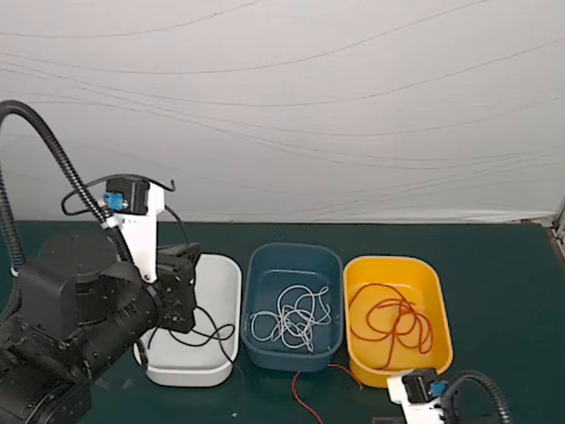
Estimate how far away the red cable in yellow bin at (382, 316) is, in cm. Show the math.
Opposite edges: (360, 286), (404, 347)
Real span: about 13.8 cm
Span in pixels = sqrt((404 - 360)^2 + (347 - 286)^2) = 75 px
Focal length: about 620 px
Depth = focal length * real span / span in pixels = 620 * 13.8 / 75 = 114.1 cm
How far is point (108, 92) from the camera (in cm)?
103.7
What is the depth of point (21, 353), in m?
0.488
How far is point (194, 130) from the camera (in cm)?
109.1
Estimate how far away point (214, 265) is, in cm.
110.8
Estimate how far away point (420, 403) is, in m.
0.635
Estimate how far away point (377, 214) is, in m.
1.235
